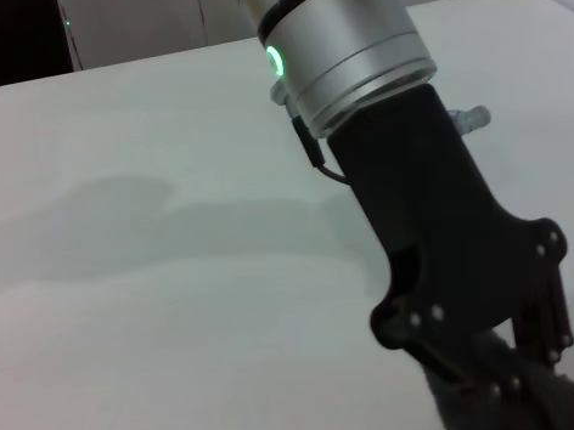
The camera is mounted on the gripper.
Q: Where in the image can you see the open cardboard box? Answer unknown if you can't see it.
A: unknown
Q: What is the distance between the camera and the table located at x=141, y=294? In meters, please. Reply in plain English. Answer unknown if you can't see it.
A: It's roughly 0.446m from the lens.
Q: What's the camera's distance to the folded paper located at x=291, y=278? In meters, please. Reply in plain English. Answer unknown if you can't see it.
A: unknown
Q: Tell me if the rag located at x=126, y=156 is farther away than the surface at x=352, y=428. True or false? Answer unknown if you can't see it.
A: unknown
Q: Find the distance between the surface at x=555, y=28 and the camera. In meters, please. Reply in plain English.
A: Estimated at 0.687m.
